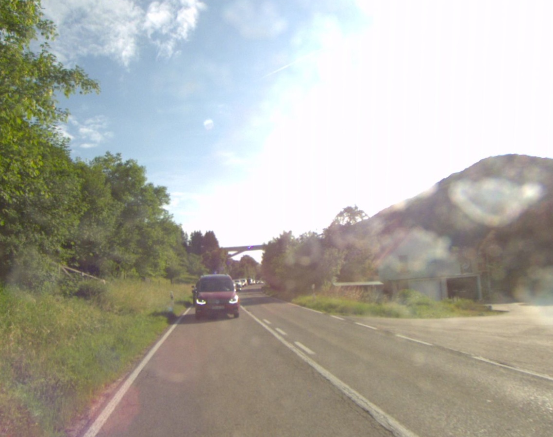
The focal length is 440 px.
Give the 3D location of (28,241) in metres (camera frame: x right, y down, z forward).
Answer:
(-7.84, 0.65, 12.85)

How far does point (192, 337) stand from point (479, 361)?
7156 mm

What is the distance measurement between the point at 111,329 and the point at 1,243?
4.02 m

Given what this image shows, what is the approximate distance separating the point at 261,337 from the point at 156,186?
1253 inches

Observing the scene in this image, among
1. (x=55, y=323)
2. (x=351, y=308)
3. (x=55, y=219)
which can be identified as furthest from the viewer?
(x=351, y=308)

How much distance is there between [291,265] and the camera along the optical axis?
136 ft

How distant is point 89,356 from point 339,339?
6254 millimetres

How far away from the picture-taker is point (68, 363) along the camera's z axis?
715 centimetres

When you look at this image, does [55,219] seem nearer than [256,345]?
No

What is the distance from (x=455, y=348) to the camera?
1012 cm

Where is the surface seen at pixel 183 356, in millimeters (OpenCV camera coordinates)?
(-2083, 3030, 9260)

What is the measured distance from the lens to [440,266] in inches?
2037

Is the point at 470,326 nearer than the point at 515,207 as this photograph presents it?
Yes

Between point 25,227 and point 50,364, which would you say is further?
point 25,227

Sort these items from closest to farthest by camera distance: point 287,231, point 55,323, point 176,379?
point 176,379
point 55,323
point 287,231

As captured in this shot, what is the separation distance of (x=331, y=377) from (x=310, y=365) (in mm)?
1007

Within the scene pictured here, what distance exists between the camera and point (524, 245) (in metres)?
50.1

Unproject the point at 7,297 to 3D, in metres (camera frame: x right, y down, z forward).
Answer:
(-7.66, 2.17, 11.27)

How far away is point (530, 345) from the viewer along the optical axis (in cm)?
1120

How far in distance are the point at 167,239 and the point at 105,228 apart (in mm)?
11488

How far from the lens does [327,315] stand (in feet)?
60.8

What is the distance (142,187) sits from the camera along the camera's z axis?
128 ft

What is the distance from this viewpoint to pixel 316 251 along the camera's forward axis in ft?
113
